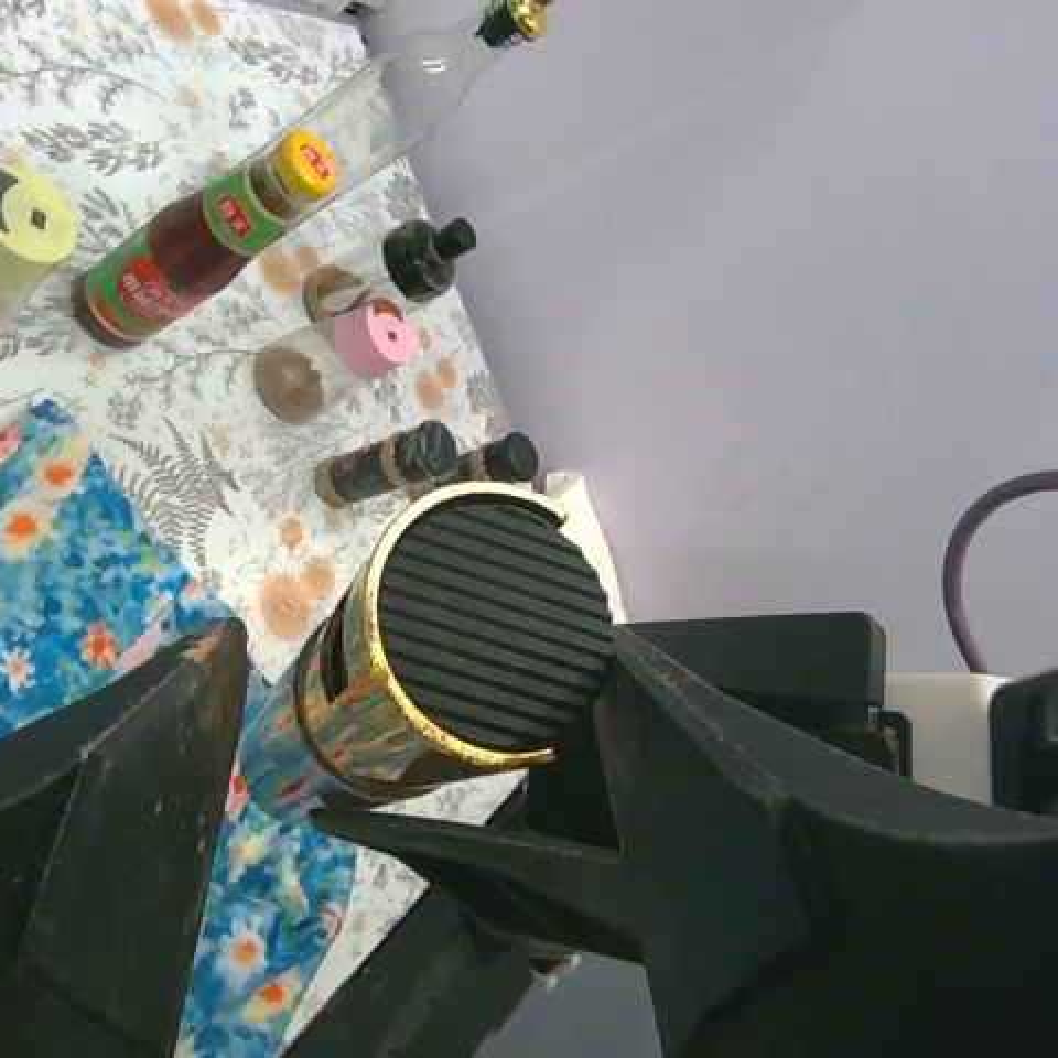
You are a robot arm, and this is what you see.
Does the width of the sauce bottle near [199, 243] exceed 30 millimeters? True or false? Answer: True.
What distance is the small shaker near [419, 452] from the camera at? I need it in millimetres. No need to be exact. Leave out the unit. Answer: 582
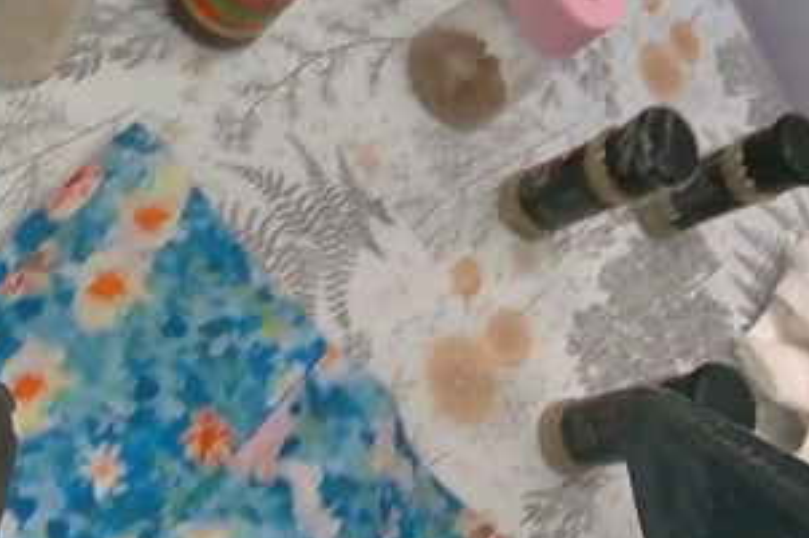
Does the width of the small shaker near [636, 159] exceed 77 millimeters? True or false? Answer: False.
What distance is the small shaker near [636, 159] from the camera at? I need it in millimetres. No need to be exact. Leave out the unit. Answer: 490
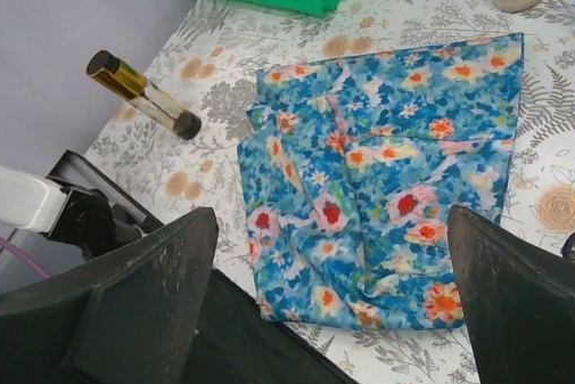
Does the width of the shiny gold pourer cap near [108, 70] exceed 20 millimeters? True or false? Answer: True.
What distance is the shiny gold pourer cap near [108, 70] from the camera at? I need it in millimetres. No need to be exact. Leave out the unit. Answer: 550
